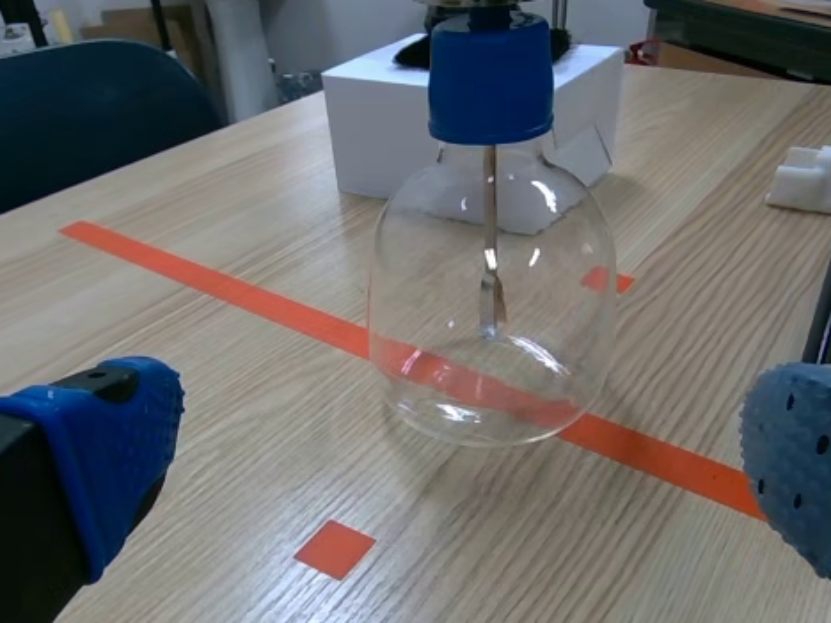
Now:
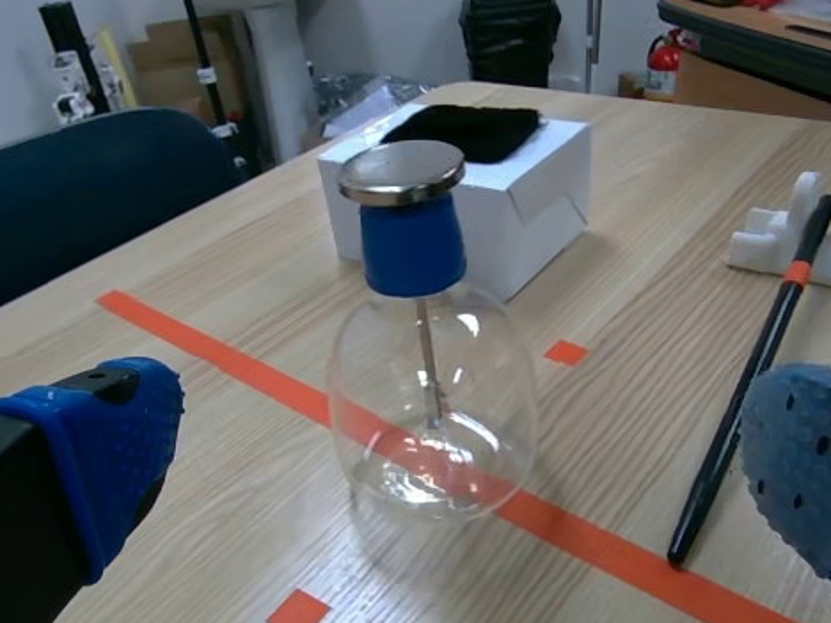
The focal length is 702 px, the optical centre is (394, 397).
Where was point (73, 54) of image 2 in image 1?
[25, 26]
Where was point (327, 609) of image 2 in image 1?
[371, 543]
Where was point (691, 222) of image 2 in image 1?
[719, 167]
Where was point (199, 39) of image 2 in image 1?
[161, 22]
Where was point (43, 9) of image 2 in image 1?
out of view
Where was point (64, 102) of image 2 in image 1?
hidden
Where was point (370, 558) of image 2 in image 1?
[417, 485]
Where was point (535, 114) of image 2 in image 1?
[565, 34]
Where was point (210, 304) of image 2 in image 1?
[195, 234]
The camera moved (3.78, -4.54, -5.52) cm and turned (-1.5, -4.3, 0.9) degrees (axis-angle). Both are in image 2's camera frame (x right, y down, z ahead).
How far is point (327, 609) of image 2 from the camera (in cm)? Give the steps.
Same point in image 1: (371, 543)
Lens distortion: small
With the camera's turn undone = (371, 543) rotated by (1.5, 4.3, -0.9) degrees = (426, 524)
Shift in x = 426 - 327 = 99 px
Pixels from centre = 426 - 394 = 32 px
Depth = (focal length · move right - pixels from centre · move ahead) / shift = (702 · 3.78 - 32 · (-5.52)) / 99 = (2653.56 - (-176.64)) / 99 = 2830.2 / 99 = 28.6 cm
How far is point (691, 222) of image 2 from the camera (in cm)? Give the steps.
Same point in image 1: (719, 167)
Lens distortion: small
With the camera's turn undone = (719, 167) rotated by (1.5, 4.3, -0.9) degrees = (785, 131)
Shift in x = 785 - 691 = 94 px
Pixels from centre = 785 - 394 = 391 px
Depth = (focal length · move right - pixels from centre · move ahead) / shift = (702 · 3.78 - 391 · (-5.52)) / 94 = (2653.56 - (-2158.32)) / 94 = 4811.88 / 94 = 51.2 cm
